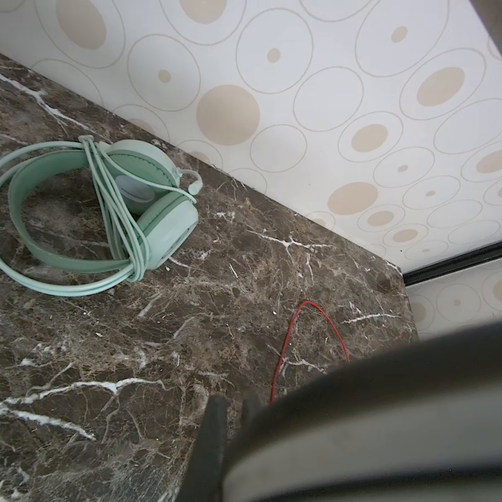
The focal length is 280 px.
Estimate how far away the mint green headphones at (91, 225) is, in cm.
32.1
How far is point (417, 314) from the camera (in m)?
0.87
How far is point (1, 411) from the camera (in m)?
0.26
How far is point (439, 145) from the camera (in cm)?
49.7
